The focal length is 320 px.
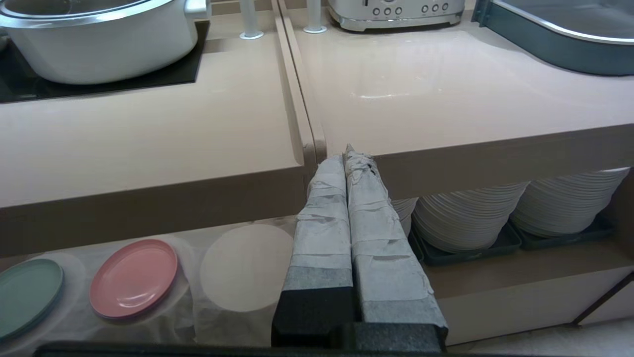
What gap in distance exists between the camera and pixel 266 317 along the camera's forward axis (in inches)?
26.51

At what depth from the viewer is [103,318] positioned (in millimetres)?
656

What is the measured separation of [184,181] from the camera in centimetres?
37.0

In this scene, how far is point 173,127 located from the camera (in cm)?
45.6

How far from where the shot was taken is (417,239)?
2.723ft

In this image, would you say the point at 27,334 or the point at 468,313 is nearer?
the point at 27,334

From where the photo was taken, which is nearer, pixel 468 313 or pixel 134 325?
pixel 134 325

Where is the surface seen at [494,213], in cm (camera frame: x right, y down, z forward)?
(39.1, 7.8, 70.9)

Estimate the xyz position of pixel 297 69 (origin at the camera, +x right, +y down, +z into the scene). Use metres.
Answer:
(-0.039, -0.186, 0.538)

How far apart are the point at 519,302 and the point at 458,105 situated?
663 millimetres

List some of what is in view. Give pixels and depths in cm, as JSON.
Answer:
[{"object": "pink plate", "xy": [132, 277], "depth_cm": 71.3}, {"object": "mint-green plate", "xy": [27, 295], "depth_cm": 68.6}]

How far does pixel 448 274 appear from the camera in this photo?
31.18 inches

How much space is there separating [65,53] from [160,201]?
1.102 ft

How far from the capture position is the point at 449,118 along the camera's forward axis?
44.6cm

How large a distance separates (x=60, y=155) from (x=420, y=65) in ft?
1.910

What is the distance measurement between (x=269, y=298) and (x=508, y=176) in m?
0.517

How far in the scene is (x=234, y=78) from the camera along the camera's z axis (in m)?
0.565
